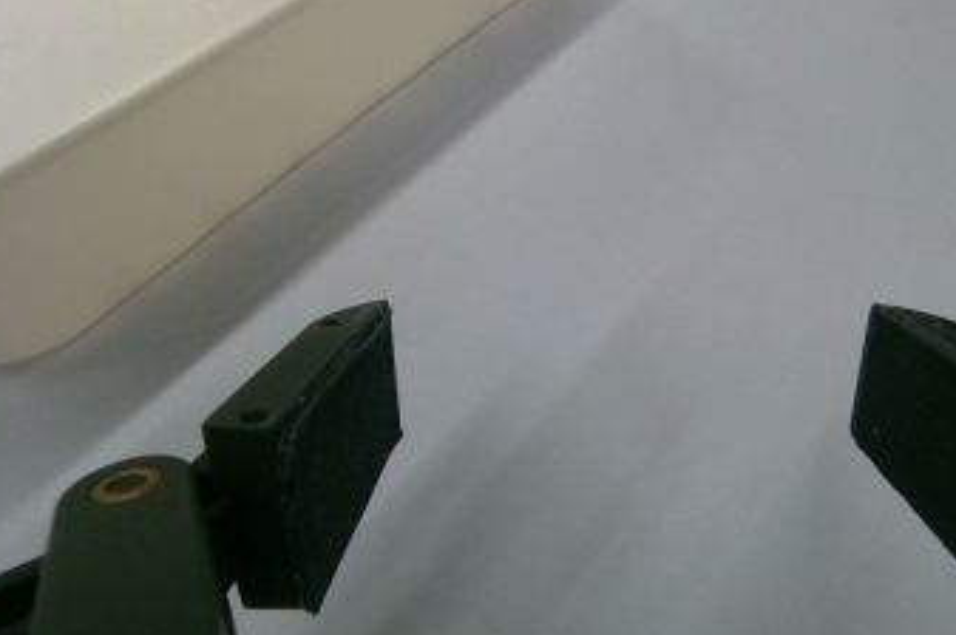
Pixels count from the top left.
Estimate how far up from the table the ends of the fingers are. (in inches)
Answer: 1.5 inches
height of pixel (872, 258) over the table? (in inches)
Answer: 0.0 inches
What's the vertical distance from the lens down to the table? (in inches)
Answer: 5.4 inches
